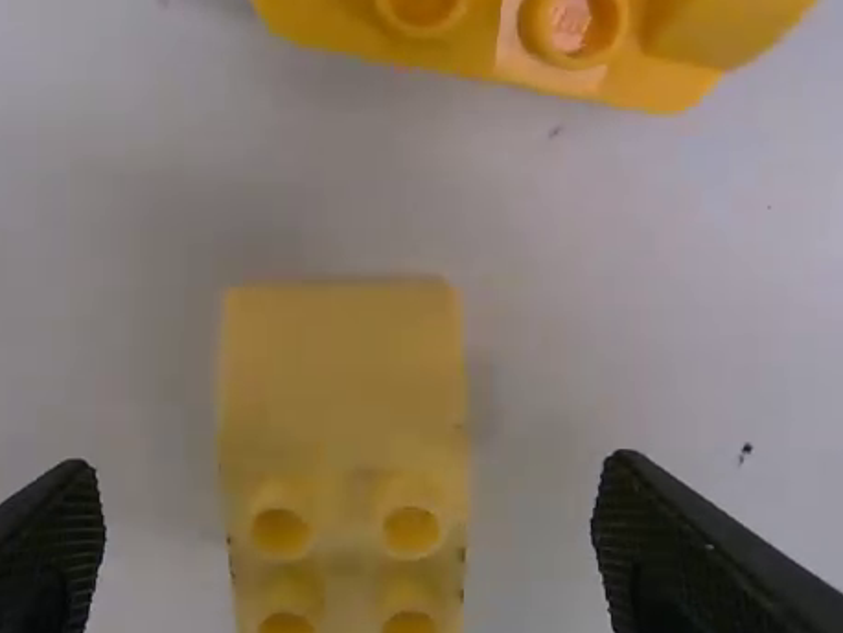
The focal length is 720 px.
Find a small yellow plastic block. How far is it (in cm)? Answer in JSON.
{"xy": [341, 392], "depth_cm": 8.2}
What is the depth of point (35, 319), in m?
0.11
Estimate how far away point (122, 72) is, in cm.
9.6
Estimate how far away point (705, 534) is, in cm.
6.9
